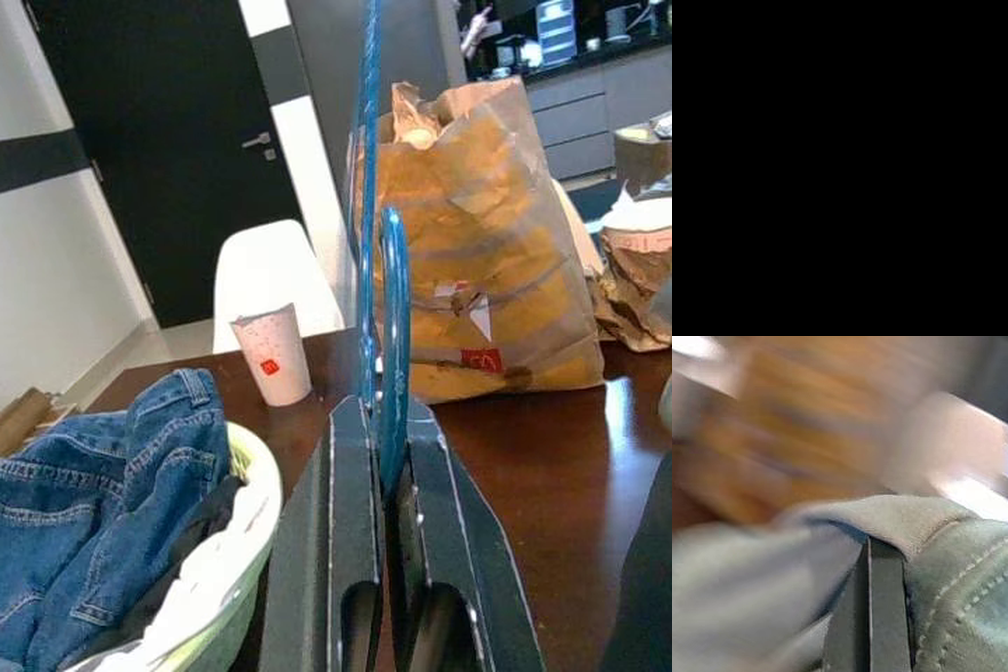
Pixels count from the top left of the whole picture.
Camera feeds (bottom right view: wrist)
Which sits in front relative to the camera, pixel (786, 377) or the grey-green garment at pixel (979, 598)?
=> Between pixel (786, 377) and the grey-green garment at pixel (979, 598), the one closer to the camera is the grey-green garment at pixel (979, 598).
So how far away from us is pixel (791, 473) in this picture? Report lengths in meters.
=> From the viewpoint of this photo, pixel (791, 473) is 0.369 m away.
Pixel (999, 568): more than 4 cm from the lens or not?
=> Yes
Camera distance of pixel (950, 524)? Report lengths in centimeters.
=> Pixel (950, 524) lies at roughly 10.3 cm from the camera.
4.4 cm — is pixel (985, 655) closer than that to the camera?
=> No
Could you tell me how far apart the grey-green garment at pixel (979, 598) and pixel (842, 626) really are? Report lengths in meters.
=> Measured point to point, the grey-green garment at pixel (979, 598) and pixel (842, 626) are 0.025 m apart.
